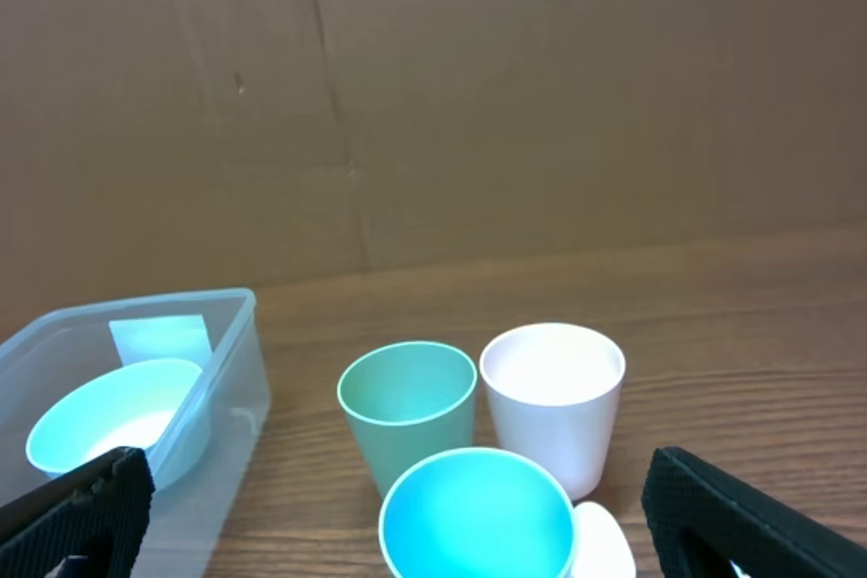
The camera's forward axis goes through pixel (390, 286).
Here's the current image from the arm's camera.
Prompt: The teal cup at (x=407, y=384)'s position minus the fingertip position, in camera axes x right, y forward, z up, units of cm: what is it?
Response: (1.1, 23.7, -2.7)

